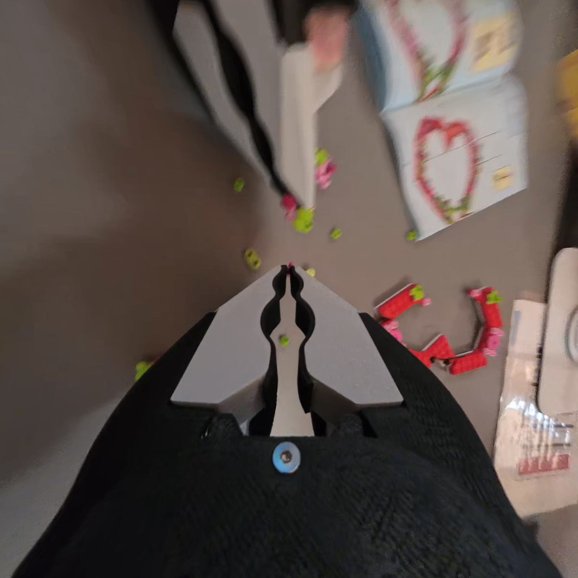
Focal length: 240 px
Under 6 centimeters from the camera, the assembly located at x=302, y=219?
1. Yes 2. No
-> 2
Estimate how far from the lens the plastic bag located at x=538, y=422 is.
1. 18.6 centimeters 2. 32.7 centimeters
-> 2
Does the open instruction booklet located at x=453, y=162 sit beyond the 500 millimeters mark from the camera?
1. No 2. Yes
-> 1
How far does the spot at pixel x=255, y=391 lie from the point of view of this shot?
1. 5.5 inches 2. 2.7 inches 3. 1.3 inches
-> 2
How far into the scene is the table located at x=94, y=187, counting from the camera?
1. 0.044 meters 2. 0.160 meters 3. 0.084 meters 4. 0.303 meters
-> 2
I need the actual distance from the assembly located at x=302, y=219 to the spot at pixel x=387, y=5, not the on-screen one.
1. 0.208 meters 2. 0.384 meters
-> 1
